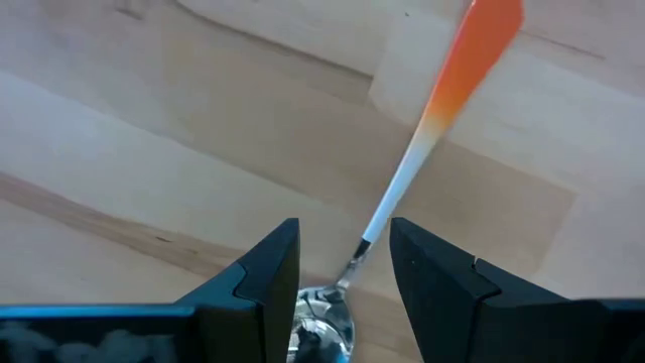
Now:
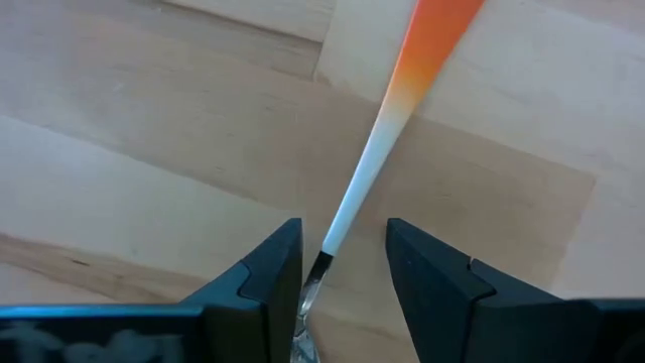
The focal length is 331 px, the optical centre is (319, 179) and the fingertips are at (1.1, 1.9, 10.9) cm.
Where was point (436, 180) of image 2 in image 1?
[455, 189]
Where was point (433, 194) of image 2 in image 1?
[452, 199]
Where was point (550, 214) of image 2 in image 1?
[538, 221]
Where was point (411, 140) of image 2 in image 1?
[438, 158]
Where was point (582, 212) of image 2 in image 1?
[563, 221]
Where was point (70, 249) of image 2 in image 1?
[154, 227]
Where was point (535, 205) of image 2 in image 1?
[527, 213]
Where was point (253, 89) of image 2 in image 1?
[314, 108]
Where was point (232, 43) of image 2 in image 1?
[299, 71]
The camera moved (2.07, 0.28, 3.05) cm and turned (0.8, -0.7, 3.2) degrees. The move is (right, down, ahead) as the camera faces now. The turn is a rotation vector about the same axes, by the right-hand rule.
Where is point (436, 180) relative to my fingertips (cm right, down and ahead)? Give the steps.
Match in image 1: (455, 189)
Lens distortion: small
With the camera's turn undone = (455, 189) rotated by (-0.8, 0.7, -3.2) degrees = (460, 186)
Disparity in x = 460 - 436 = 24 px
Pixels from centre = 460 - 319 = 141 px
Depth = (focal length * move right - pixels from centre * move ahead) / disparity = (331 * 2.07 - 141 * 3.05) / 24 = (685.17 - 430.05) / 24 = 255.12 / 24 = 10.6 cm
Right of the camera = (x - centre x) * depth / focal length = (436 - 319) * 10.6 / 331 = 3.7 cm
Down from the camera = (y - centre y) * depth / focal length = (180 - 179) * 10.6 / 331 = 0.0 cm
From the fingertips = (right, down, depth) - fingertips = (3.7, 0.0, 10.6) - (1.1, 1.9, 10.9) = (2.6, -1.9, -0.3) cm
Would closing now pinch that exact spot? no
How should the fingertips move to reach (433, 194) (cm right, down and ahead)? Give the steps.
Match in image 1: (452, 199)
Lens distortion: small
With the camera's turn undone = (452, 199) rotated by (-0.8, 0.7, -3.2) degrees = (458, 196)
Disparity in x = 458 - 433 = 25 px
Pixels from centre = 458 - 319 = 139 px
Depth = (focal length * move right - pixels from centre * move ahead) / disparity = (331 * 2.07 - 139 * 3.05) / 25 = (685.17 - 423.95) / 25 = 261.22 / 25 = 10.4 cm
Right of the camera = (x - centre x) * depth / focal length = (433 - 319) * 10.4 / 331 = 3.6 cm
Down from the camera = (y - centre y) * depth / focal length = (194 - 179) * 10.4 / 331 = 0.5 cm
From the fingertips = (right, down, depth) - fingertips = (3.6, 0.5, 10.4) - (1.1, 1.9, 10.9) = (2.5, -1.4, -0.5) cm
Would closing now pinch that exact spot? maybe
